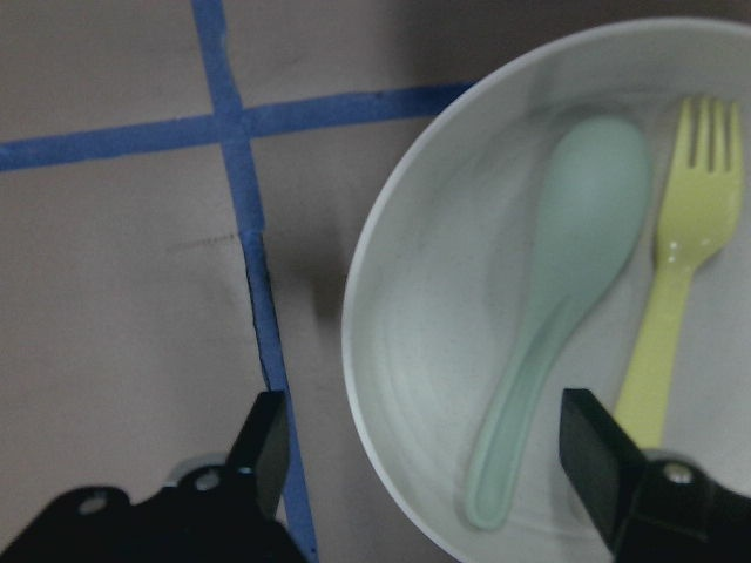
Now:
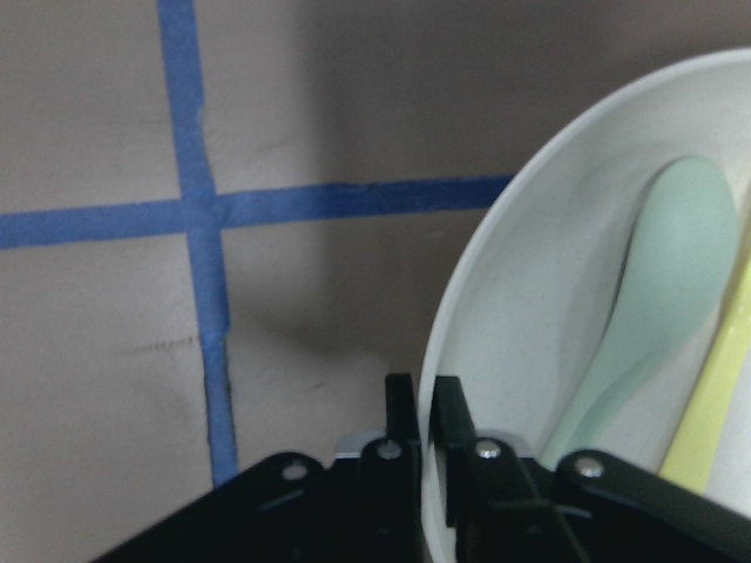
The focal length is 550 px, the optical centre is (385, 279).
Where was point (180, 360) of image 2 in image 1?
[223, 255]
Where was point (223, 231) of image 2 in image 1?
[252, 140]
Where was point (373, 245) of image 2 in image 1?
[383, 148]
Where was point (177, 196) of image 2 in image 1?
[210, 111]
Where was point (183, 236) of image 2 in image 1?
[218, 146]
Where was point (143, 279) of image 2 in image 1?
[188, 186]
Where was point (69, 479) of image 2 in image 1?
[141, 357]
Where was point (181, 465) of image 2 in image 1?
[230, 345]
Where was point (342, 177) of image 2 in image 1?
[351, 87]
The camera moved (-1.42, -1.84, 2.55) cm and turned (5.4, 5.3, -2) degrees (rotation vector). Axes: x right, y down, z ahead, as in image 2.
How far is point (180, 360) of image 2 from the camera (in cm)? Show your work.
Match in image 1: (223, 255)
Lens distortion: small
With the camera's turn undone = (223, 255) rotated by (-5.4, -5.3, 2) degrees = (166, 300)
Disparity in y = 300 - 360 = -60 px
Pixels from centre = 300 - 279 = 21 px
Depth = (focal length * move down - pixels from centre * move ahead) / disparity = (550 * (-1.84) - 21 * 2.55) / (-60) = (-1012 - 53.55) / (-60) = -1065.55 / (-60) = 17.8 cm
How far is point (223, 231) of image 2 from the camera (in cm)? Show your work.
Match in image 1: (252, 140)
Lens distortion: small
With the camera's turn undone = (252, 140) rotated by (-5.4, -5.3, 2) degrees = (204, 186)
Disparity in y = 186 - 231 = -45 px
Pixels from centre = 186 - 279 = -93 px
Depth = (focal length * move down - pixels from centre * move ahead) / disparity = (550 * (-1.84) - (-93) * 2.55) / (-45) = (-1012 - (-237.15)) / (-45) = -774.85 / (-45) = 17.2 cm
